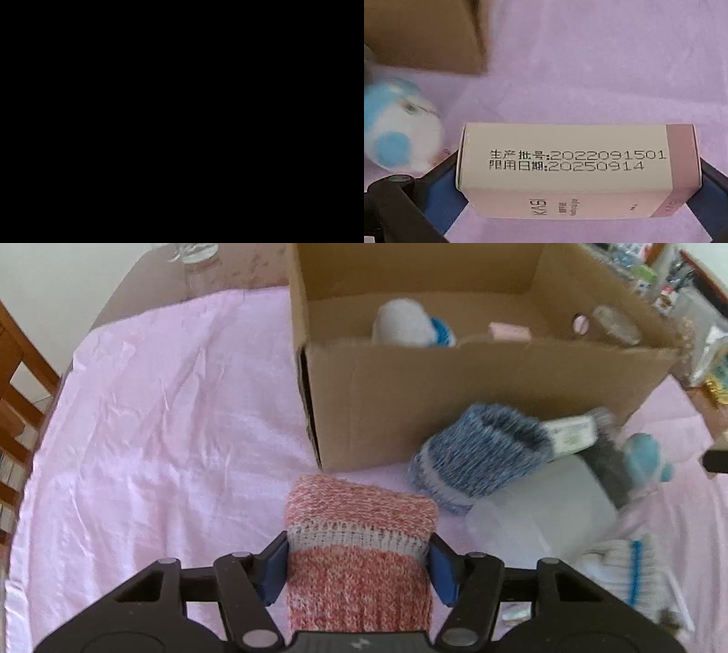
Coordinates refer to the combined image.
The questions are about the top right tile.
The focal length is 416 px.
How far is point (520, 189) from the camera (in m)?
0.112
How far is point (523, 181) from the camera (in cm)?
11.4
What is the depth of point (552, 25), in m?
0.268
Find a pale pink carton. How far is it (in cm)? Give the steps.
Pixel: (577, 172)
Edges: (456, 171), (700, 173)
Size in the image = √((700 − 456)² + (173 − 171)²) = 244 px
Real size ≈ 7.2 cm
Distance from the camera = focal length × real size ÷ size in the image = 416 × 7.2 ÷ 244 = 12.3 cm
